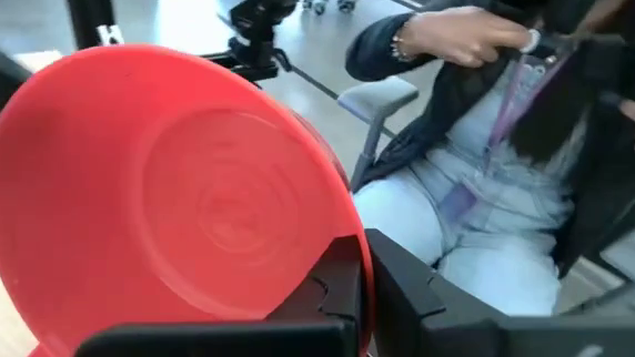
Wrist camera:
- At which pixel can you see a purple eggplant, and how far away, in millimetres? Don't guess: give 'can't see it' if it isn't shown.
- can't see it
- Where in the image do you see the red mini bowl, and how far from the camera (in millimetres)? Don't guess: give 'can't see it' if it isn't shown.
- (174, 197), 142 mm
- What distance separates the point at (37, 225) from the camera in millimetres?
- Roughly 121 mm from the viewpoint.
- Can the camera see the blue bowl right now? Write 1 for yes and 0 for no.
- 0
